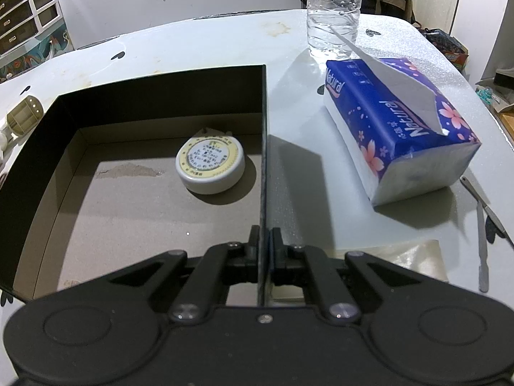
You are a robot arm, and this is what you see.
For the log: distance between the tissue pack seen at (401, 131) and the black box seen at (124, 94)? Around 0.206m.
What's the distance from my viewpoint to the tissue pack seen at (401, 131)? Around 0.146m.
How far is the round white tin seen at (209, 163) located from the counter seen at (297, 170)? Around 0.066m.
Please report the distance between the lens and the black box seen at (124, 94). Around 0.192m.
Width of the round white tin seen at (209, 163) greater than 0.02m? Yes.
